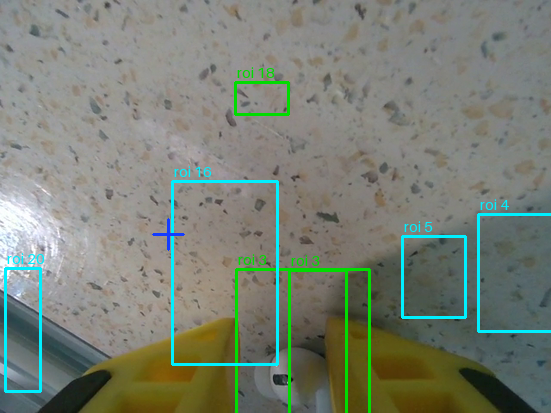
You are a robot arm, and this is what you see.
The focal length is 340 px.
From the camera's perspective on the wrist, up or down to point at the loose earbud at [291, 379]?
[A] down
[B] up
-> [A] down
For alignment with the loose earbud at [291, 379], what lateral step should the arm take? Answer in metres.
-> Right 0.003m.
